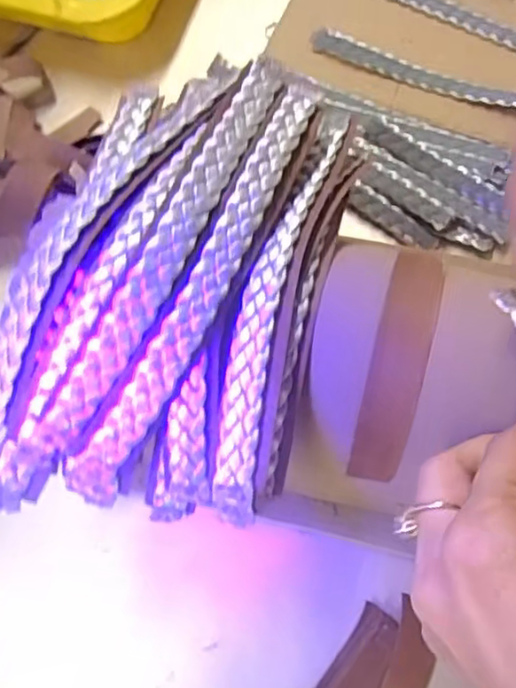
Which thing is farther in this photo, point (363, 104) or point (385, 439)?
point (363, 104)

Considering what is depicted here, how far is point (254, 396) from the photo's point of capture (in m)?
0.218

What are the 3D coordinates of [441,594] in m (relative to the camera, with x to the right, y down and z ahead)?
(0.049, 0.065, 0.159)

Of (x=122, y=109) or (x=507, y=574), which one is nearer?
(x=507, y=574)

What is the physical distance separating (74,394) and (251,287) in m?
0.069

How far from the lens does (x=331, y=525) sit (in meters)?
0.304

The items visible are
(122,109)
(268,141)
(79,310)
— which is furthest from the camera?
(122,109)

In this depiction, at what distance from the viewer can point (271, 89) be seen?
0.842 ft

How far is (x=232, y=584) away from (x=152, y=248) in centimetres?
18.0

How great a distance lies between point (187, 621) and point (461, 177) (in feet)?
0.907

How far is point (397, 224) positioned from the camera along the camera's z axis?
0.357 meters

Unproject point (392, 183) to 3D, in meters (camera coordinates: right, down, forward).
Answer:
(0.078, -0.090, 0.358)

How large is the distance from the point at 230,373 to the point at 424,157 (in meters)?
0.211

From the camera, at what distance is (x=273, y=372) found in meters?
0.220

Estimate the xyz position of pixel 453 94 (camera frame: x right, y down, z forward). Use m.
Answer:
(0.121, -0.151, 0.384)

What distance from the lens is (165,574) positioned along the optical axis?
31.8 centimetres

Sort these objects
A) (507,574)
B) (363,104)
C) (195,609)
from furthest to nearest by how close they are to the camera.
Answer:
1. (363,104)
2. (195,609)
3. (507,574)

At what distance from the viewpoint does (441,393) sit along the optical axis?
0.231 meters

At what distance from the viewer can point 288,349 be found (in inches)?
8.87

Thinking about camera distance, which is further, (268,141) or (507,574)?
(268,141)

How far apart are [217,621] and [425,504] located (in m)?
0.161

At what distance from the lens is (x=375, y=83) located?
0.399 metres
